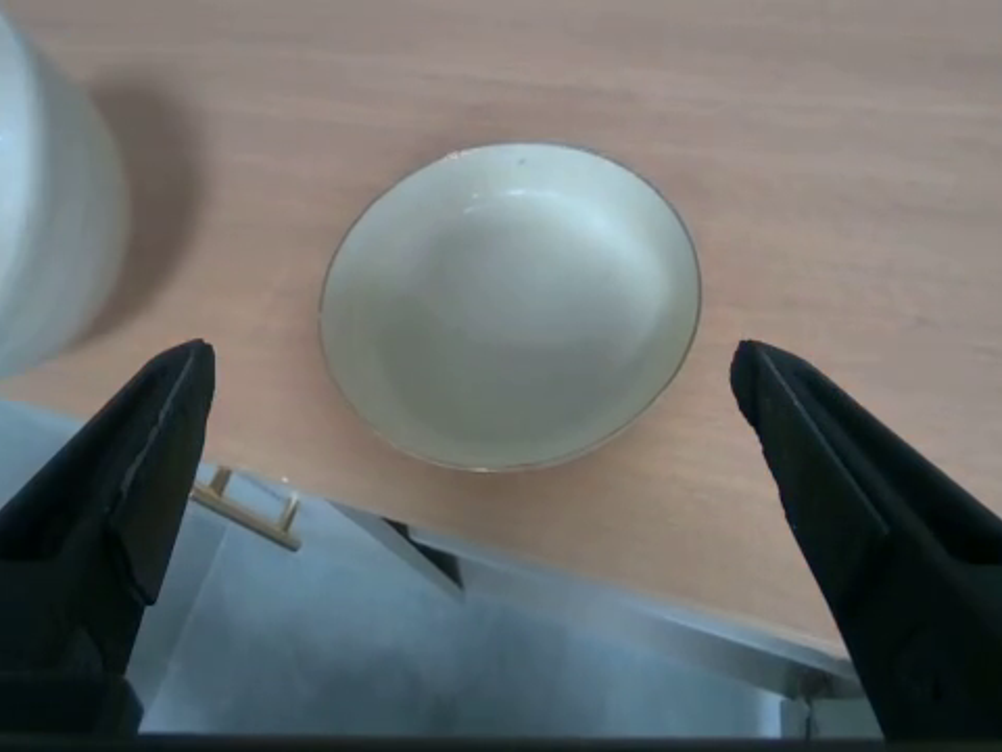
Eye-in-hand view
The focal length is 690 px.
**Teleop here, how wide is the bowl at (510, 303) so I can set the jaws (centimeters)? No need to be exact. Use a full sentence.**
From the image, the width of the bowl at (510, 303) is estimated at 14 cm.

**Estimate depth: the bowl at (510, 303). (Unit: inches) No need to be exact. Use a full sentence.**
Seen from the camera, the bowl at (510, 303) lies at a depth of 11 in.

